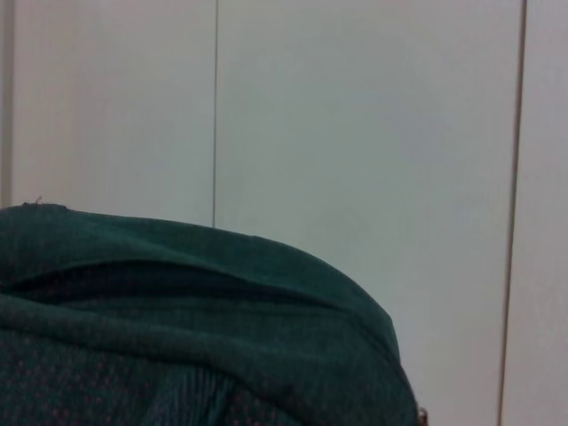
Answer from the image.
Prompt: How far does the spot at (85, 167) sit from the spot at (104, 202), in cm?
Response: My estimate is 9.1 centimeters.

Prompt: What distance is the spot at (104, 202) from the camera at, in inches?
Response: Looks like 35.5 inches.

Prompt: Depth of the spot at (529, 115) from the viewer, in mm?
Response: 442 millimeters from the camera.

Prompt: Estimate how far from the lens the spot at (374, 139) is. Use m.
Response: 0.538 meters or so.

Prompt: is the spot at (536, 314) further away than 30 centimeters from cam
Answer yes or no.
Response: Yes

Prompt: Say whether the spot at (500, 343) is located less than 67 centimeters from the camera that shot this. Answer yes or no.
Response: Yes

